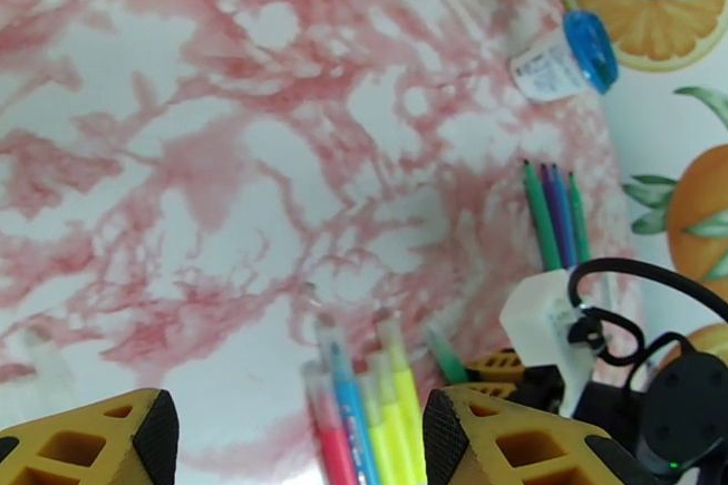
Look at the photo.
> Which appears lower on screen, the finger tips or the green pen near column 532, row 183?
the finger tips
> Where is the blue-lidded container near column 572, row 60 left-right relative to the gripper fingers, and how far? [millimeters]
273 millimeters to the right
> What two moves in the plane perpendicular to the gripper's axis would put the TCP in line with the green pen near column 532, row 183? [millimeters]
231 millimeters to the right; 117 millimeters down
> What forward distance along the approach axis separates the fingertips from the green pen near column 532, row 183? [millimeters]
326 millimeters
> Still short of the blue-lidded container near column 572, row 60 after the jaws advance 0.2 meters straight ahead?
yes
